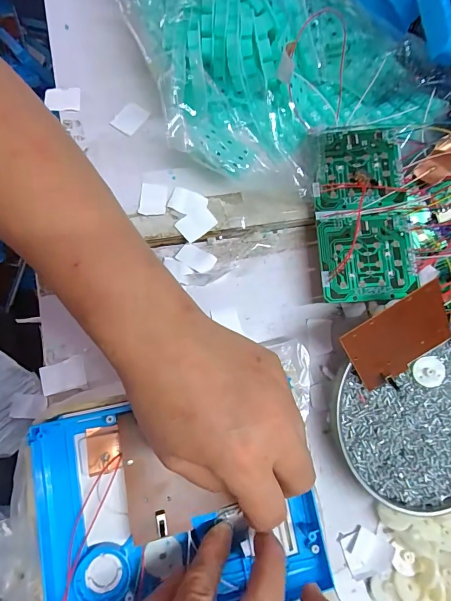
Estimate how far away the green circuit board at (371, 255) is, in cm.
28.7
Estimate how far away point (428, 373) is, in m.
0.287
